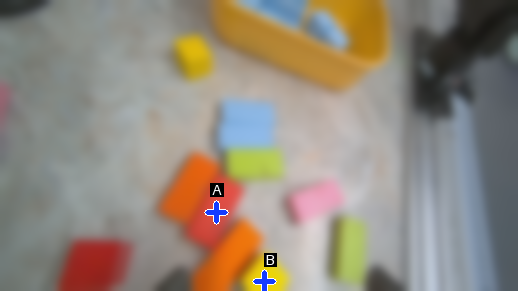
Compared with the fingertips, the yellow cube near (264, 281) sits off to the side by 1.3 cm left.
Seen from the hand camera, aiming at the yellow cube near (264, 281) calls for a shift down.
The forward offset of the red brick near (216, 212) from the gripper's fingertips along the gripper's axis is 8.6 cm.
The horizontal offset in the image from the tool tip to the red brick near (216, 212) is 5.8 cm left.
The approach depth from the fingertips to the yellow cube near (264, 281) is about 4.8 cm.
